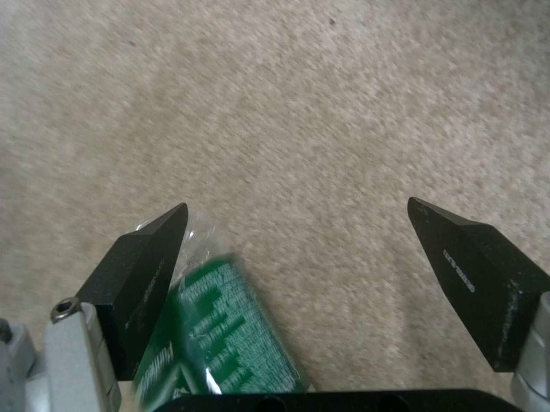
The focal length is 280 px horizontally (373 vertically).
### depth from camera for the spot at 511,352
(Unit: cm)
Around 7.8 centimetres

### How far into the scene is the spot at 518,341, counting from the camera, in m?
Around 0.077 metres

